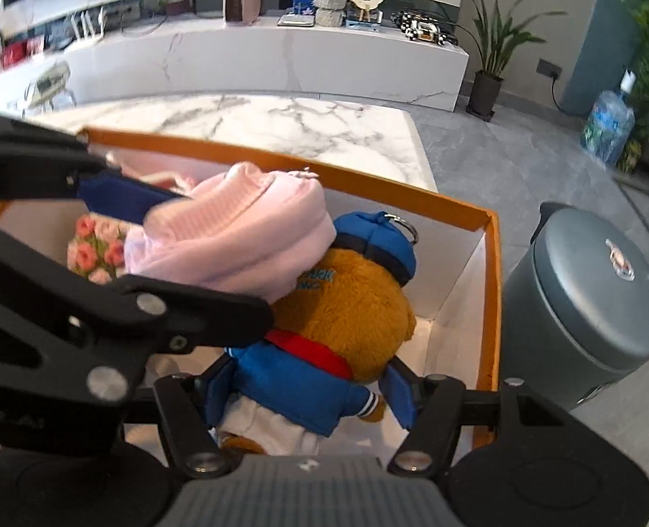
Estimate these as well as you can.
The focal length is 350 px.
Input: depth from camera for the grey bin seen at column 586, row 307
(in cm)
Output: Approximately 31.0 cm.
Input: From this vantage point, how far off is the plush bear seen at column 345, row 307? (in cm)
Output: Approximately 12.2 cm.
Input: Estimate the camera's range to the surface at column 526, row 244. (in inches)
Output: Approximately 38.8 in.
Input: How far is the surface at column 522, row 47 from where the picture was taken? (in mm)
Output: Approximately 1412 mm.
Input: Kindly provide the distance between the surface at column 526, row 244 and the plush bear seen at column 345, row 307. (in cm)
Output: Approximately 107.2 cm.
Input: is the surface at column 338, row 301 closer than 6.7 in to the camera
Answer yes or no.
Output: Yes.
